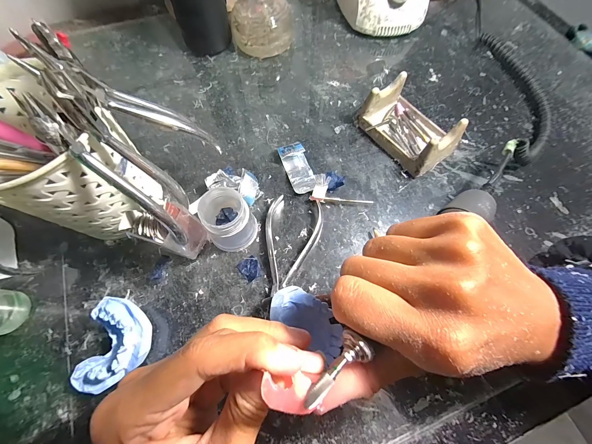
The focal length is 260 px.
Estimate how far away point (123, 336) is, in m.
0.181
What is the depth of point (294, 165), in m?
0.262
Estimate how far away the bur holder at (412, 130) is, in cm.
27.5
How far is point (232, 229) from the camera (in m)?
0.204
